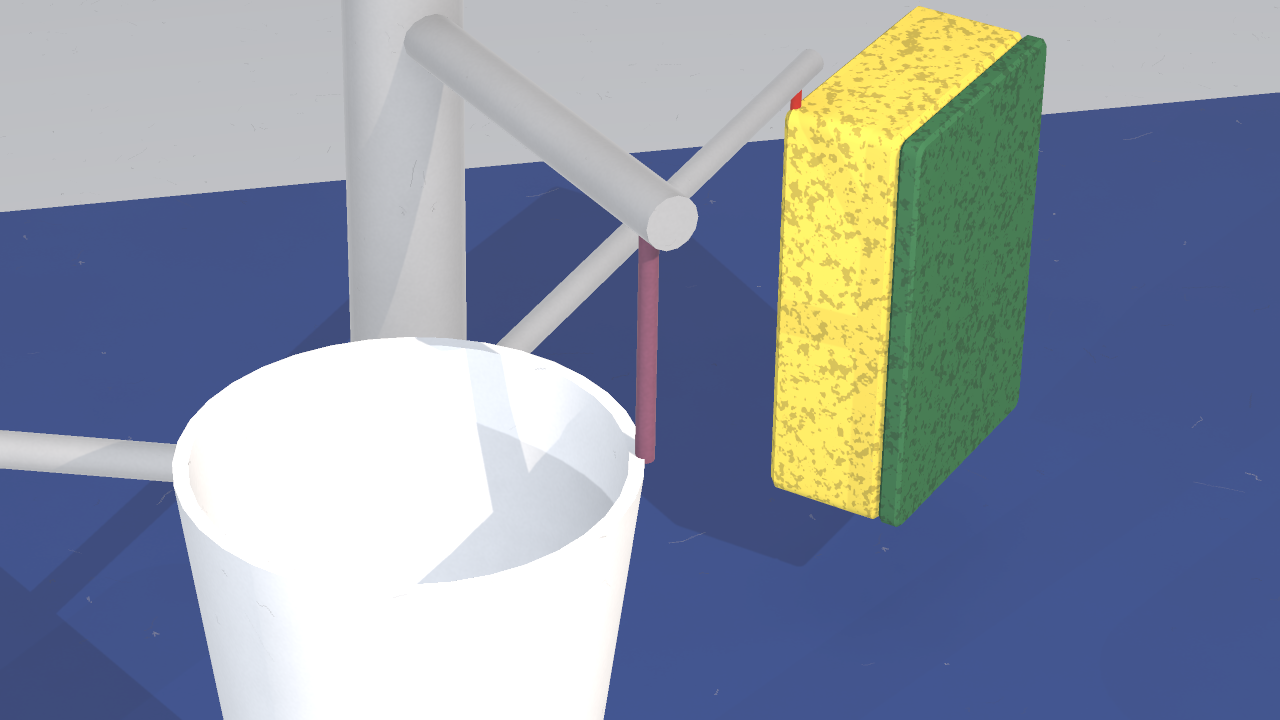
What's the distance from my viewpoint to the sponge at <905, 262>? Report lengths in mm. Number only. 945
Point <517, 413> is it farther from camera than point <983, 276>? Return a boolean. false
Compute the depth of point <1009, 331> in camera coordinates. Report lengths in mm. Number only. 1018
